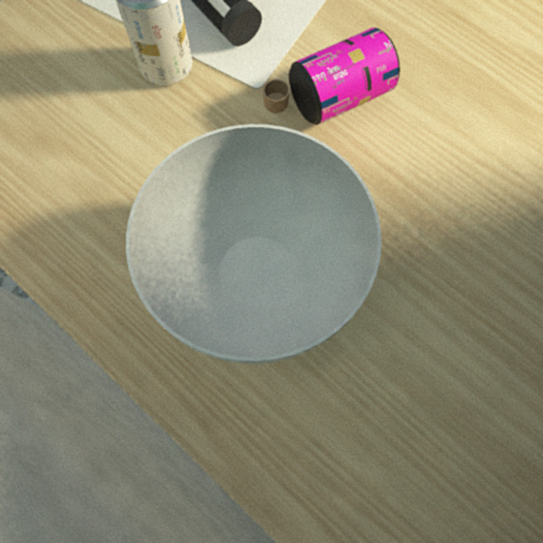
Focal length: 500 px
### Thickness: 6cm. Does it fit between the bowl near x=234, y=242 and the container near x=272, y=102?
Yes.

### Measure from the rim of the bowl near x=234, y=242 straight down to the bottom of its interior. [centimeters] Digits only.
11

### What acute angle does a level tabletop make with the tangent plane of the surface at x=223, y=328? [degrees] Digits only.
42

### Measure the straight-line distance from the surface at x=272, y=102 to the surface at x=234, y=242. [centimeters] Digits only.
18

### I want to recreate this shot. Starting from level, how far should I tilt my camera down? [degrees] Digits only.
71

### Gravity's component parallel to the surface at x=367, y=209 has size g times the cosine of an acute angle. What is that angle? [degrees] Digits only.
4

